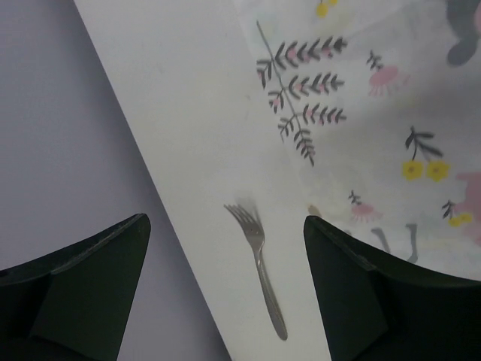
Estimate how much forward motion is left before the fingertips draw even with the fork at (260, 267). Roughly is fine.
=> 2 inches or so.
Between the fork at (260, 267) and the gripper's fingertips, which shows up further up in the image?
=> The gripper's fingertips are further up in the image.
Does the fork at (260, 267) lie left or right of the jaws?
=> Right, I think.
